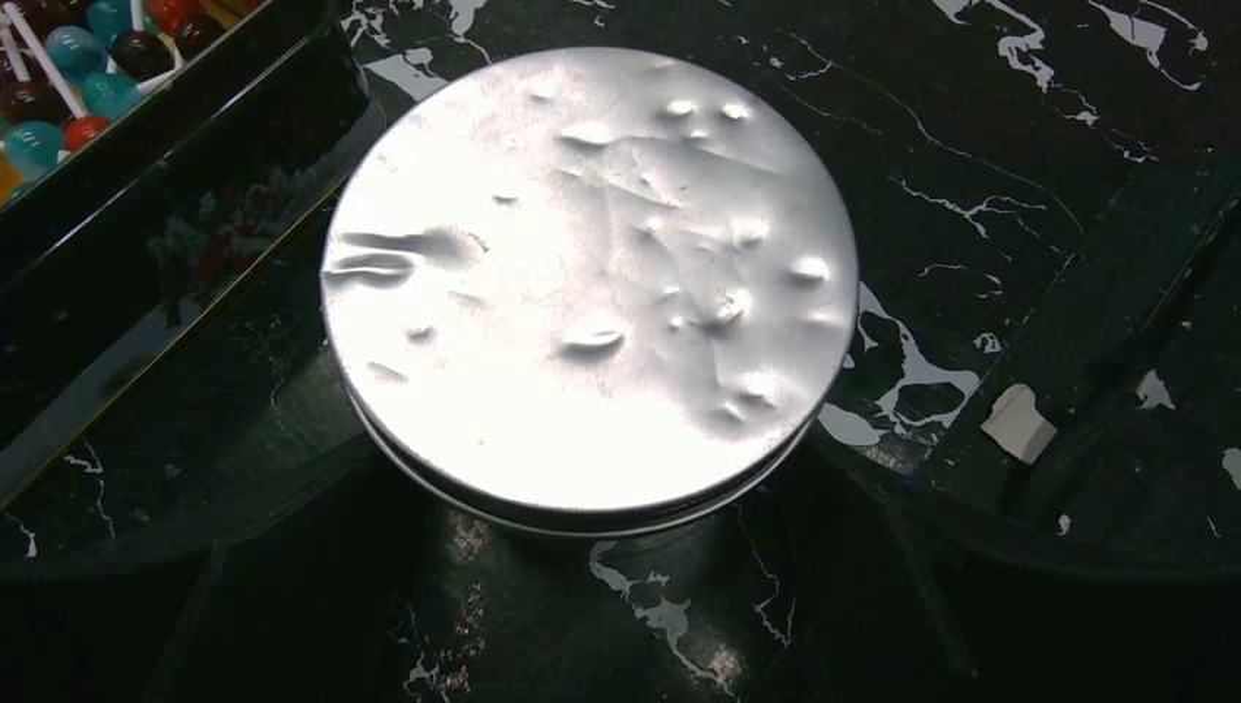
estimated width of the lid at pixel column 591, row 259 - 7.9cm
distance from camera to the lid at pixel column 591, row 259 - 9.5cm
